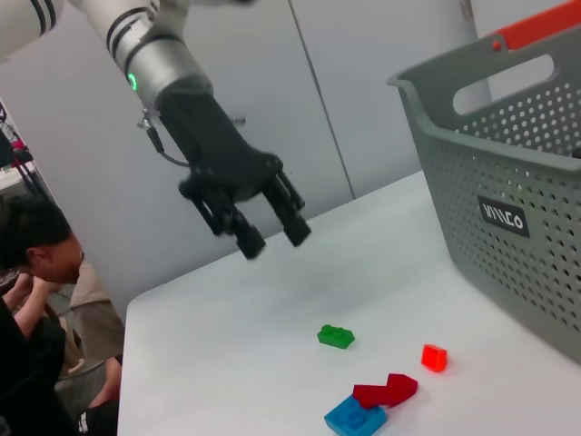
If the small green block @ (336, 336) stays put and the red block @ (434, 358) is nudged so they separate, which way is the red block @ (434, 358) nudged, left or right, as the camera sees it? Right
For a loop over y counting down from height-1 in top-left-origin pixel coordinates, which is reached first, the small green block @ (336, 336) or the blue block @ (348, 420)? The blue block
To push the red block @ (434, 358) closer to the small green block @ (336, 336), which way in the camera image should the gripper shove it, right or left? Left
